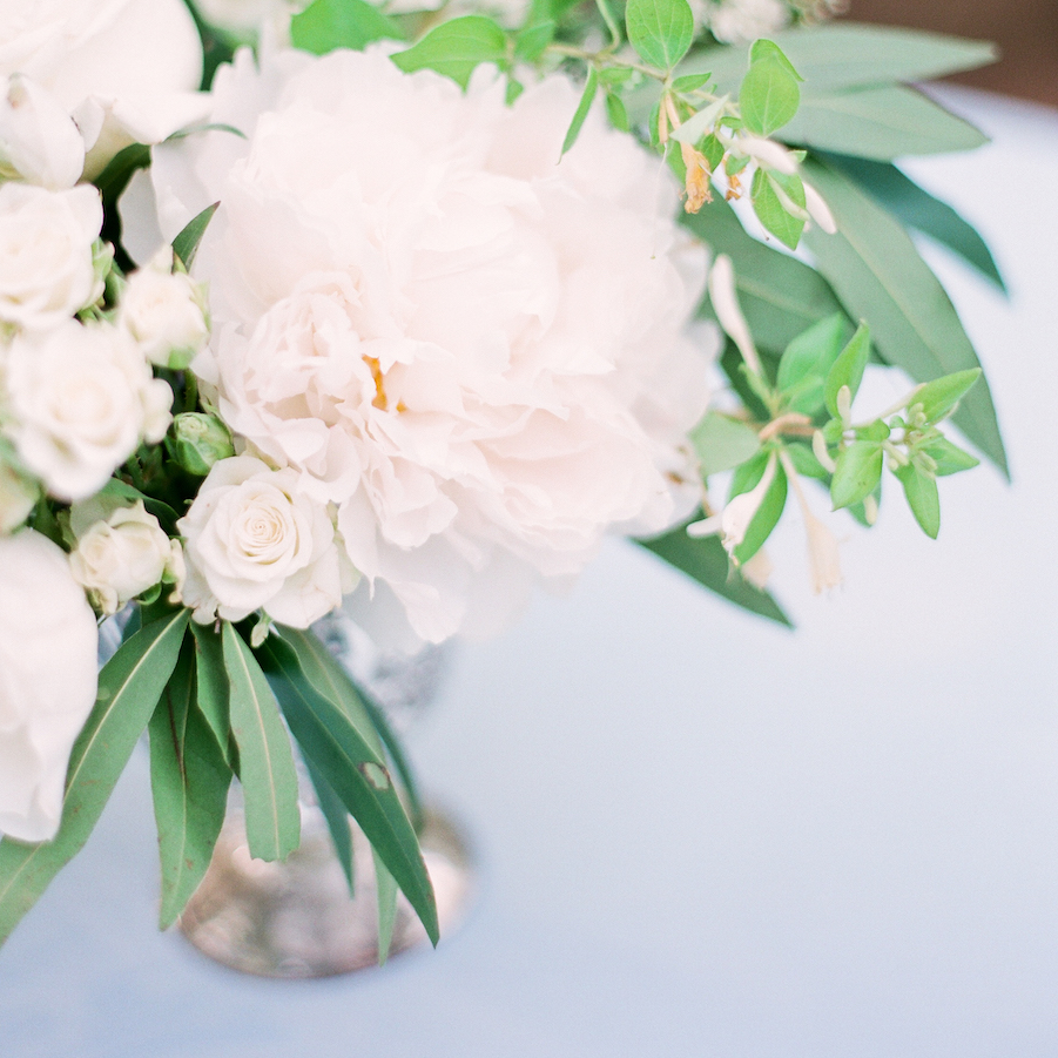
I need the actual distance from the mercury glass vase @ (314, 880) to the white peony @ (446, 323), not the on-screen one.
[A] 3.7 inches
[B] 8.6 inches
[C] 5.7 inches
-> B
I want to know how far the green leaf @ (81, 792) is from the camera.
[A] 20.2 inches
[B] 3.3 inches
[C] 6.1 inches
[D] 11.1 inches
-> A
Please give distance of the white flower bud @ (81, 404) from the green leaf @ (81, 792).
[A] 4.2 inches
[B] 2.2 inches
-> A
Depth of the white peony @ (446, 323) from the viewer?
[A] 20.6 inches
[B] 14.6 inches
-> A
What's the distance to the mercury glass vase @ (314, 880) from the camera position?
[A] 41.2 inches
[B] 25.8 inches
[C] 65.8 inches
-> B
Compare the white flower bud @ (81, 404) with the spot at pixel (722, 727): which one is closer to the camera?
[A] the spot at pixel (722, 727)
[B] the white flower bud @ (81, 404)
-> B
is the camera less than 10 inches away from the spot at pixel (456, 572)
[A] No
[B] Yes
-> A
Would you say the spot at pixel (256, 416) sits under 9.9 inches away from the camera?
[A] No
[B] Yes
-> A
